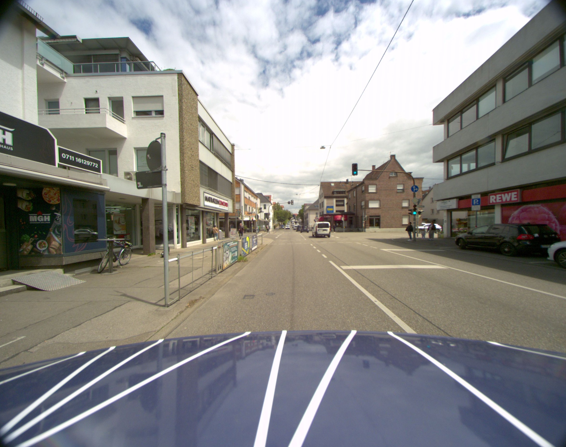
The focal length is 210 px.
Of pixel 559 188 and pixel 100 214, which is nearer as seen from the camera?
pixel 100 214

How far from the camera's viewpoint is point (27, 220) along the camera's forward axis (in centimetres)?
583

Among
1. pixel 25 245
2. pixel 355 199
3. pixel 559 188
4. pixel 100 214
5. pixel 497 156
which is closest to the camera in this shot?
pixel 25 245

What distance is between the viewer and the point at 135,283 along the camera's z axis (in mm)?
6144

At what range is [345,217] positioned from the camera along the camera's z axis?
4505cm

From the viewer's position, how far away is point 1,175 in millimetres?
4480

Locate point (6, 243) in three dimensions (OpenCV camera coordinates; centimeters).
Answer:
(-767, 56, 578)

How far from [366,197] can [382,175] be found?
5.03m

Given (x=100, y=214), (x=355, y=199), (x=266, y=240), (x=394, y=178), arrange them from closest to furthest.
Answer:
(x=100, y=214) → (x=266, y=240) → (x=394, y=178) → (x=355, y=199)

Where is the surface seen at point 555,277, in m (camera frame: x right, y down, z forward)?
(8.20, 1.61, 6.04)

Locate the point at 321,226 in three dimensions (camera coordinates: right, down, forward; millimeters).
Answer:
(4389, 406, 23047)

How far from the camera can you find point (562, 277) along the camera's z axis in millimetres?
5985

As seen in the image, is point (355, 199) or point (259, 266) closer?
point (259, 266)

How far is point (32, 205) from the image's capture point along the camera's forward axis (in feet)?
19.2

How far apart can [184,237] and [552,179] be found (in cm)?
2027

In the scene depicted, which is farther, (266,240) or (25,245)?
(266,240)

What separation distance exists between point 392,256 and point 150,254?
39.1 ft

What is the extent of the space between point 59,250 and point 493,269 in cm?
1375

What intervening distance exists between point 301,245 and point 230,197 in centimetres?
1123

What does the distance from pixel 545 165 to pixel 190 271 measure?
17511 millimetres

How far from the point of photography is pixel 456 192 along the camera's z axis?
653 inches

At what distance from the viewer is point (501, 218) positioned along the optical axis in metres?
13.3

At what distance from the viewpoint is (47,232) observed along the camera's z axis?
5851 mm
